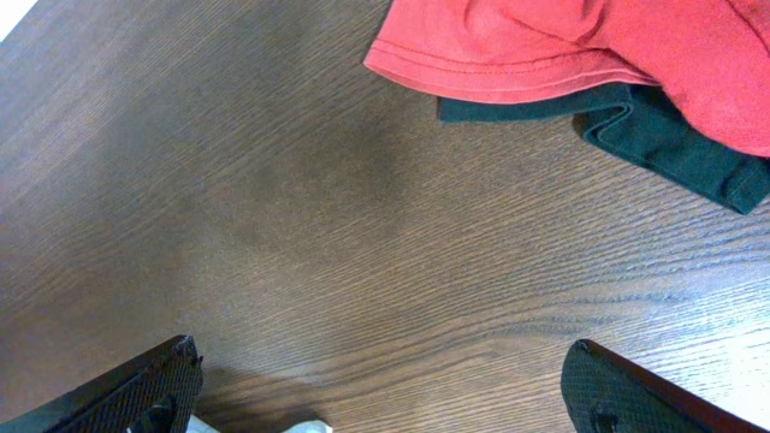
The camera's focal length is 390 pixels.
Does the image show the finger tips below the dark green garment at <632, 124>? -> Yes.
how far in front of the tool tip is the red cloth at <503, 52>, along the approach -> 15.4 cm from the fingertips.
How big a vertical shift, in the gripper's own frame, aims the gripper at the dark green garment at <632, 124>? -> 3.3 cm up relative to the gripper axis.
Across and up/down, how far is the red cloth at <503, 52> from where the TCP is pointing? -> That's 6.4 cm right and 6.4 cm up.
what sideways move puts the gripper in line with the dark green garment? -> I'd say 12.1 cm right.
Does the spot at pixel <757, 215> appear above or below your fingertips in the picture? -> The spot at pixel <757, 215> appears above the fingertips in the picture.
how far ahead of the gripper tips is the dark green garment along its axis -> I'd say 11.8 cm.
